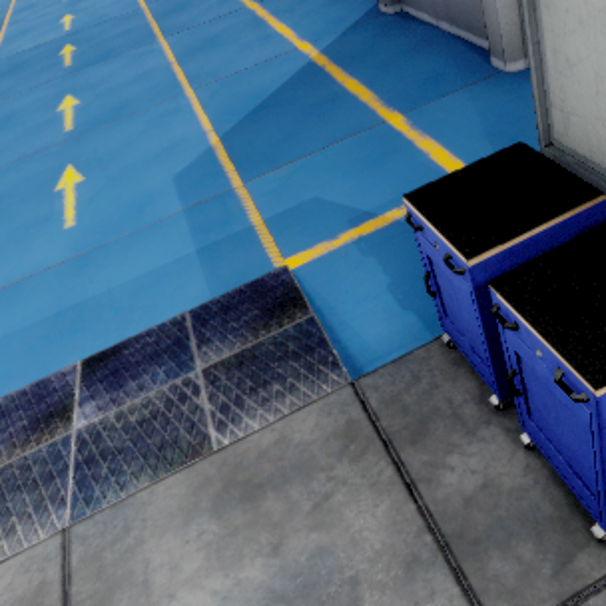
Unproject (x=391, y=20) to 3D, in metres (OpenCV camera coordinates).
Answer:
(1.54, -4.74, 10.64)

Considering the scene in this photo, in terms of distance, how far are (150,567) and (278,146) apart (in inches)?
221

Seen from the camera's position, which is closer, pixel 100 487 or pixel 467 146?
pixel 100 487

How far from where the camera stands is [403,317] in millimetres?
4994

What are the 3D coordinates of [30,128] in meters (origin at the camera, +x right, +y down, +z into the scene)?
(-4.50, -2.99, 12.08)

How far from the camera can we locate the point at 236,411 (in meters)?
4.64

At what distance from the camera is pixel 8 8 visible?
23.5 metres

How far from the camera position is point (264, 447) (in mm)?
4241

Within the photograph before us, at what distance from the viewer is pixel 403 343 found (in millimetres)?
4777

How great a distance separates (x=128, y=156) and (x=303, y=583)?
7509 mm

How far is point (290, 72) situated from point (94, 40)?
772cm

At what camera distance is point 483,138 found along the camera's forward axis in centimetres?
669

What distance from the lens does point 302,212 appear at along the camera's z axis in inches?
268

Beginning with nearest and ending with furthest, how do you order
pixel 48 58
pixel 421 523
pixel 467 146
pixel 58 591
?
pixel 421 523 → pixel 58 591 → pixel 467 146 → pixel 48 58

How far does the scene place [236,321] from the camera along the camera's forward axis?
5629mm

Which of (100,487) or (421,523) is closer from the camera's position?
(421,523)

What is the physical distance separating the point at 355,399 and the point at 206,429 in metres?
1.09

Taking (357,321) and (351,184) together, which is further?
(351,184)

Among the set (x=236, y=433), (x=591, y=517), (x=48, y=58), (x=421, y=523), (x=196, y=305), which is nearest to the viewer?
(x=591, y=517)

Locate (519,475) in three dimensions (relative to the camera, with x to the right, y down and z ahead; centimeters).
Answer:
(120, 96, 336)

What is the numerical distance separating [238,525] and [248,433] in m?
0.69

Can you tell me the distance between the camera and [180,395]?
5.06 m

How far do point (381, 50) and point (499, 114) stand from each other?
3.37m
